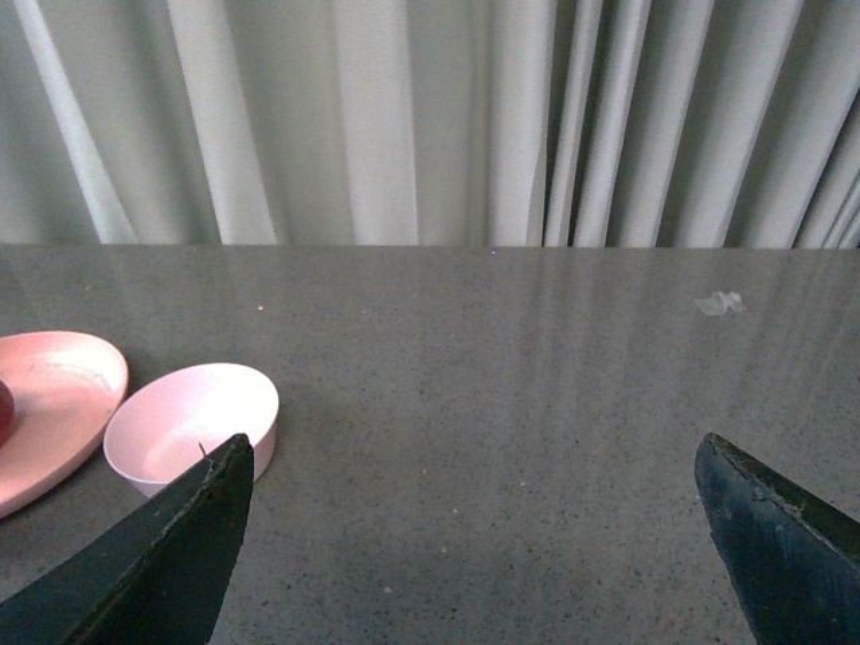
the bowl at (190,410) camera depth (centimeters): 43
the bowl at (190,410) lateral offset from jaws (centimeters; count right as positive): -20
